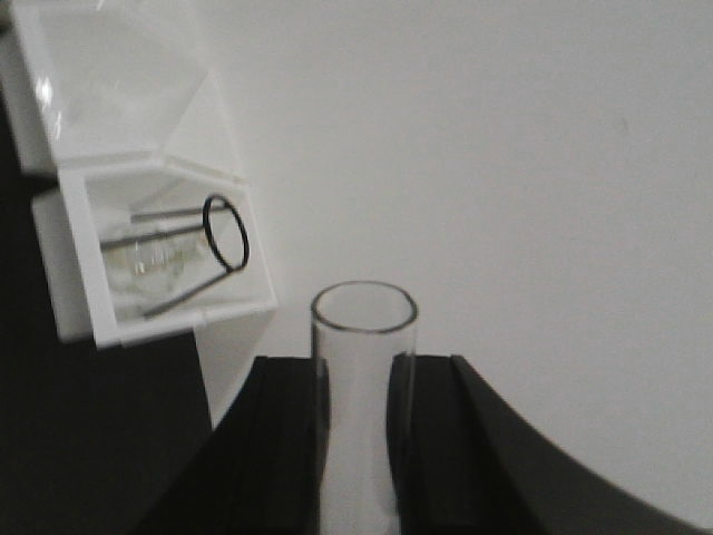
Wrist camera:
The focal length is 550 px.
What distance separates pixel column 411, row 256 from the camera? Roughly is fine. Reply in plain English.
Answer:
Pixel column 411, row 256 sits 61cm from the camera.
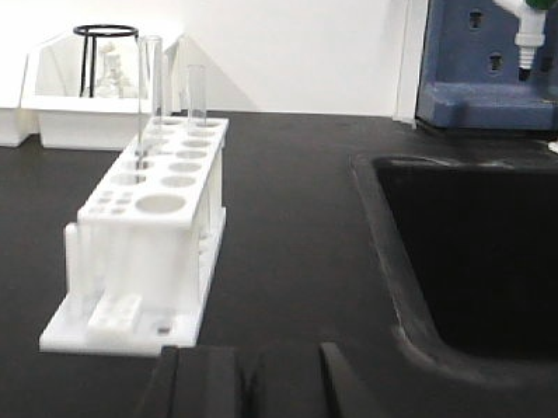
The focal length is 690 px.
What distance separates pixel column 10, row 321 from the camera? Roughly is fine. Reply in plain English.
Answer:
Pixel column 10, row 321 sits 46cm from the camera.
